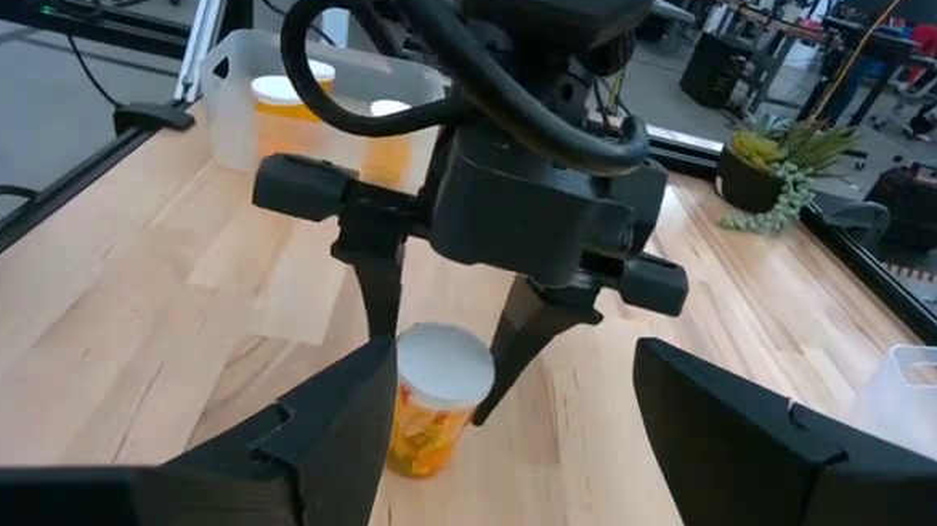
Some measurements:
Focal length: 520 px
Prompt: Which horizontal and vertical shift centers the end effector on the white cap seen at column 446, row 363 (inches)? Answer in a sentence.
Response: For a straight-on approach to the white cap seen at column 446, row 363, shift the end effector 0.9 inches to the left and 2.6 inches down.

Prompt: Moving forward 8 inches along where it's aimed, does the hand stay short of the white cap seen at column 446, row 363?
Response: Nope

